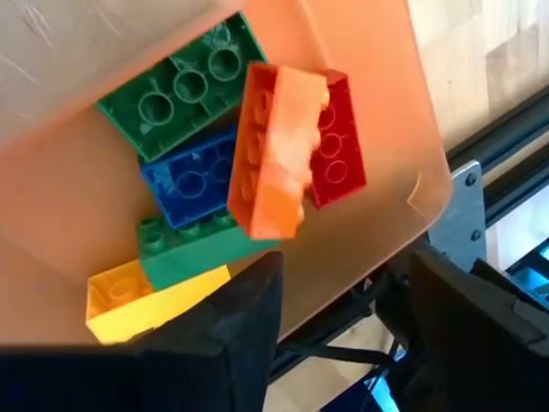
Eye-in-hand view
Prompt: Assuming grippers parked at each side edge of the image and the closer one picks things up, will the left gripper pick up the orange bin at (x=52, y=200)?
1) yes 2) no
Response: 1

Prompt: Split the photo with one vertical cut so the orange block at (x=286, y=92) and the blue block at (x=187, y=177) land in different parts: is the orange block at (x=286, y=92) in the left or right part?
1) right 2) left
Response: 1

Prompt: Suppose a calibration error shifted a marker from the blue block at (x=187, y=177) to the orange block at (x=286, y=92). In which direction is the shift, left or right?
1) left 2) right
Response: 2

